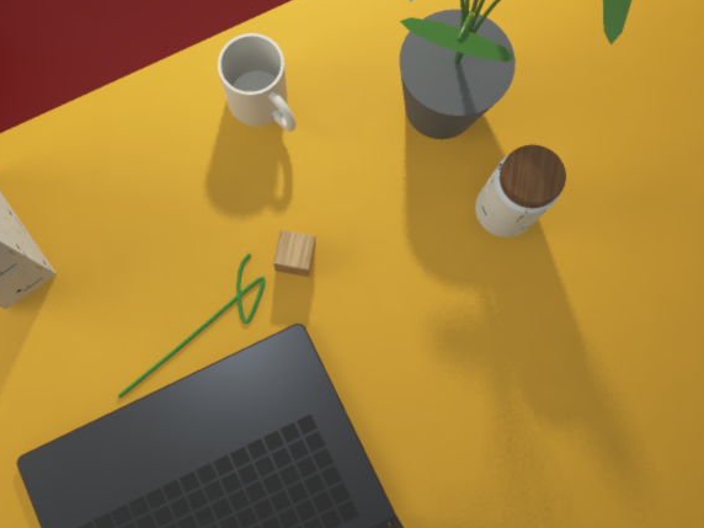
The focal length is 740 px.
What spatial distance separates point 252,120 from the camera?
0.819 m

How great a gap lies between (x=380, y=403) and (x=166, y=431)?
225 mm

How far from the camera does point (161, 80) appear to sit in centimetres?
84.3

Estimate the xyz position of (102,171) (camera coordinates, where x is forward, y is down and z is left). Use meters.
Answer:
(0.816, -0.105, 0.282)

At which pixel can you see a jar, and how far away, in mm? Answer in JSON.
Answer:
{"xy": [521, 191], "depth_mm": 706}

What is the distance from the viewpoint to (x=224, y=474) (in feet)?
2.427

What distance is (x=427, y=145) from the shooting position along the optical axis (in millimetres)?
838

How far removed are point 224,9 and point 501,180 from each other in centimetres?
138.8

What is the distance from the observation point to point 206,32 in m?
1.870

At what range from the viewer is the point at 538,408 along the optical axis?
78.0cm

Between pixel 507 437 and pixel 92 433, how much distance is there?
43.0 cm

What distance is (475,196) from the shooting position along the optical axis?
82.8cm

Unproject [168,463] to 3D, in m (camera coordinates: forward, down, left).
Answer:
(0.740, 0.205, 0.188)

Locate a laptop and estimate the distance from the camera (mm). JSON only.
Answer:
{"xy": [223, 485], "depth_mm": 737}

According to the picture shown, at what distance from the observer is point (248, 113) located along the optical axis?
80.4cm
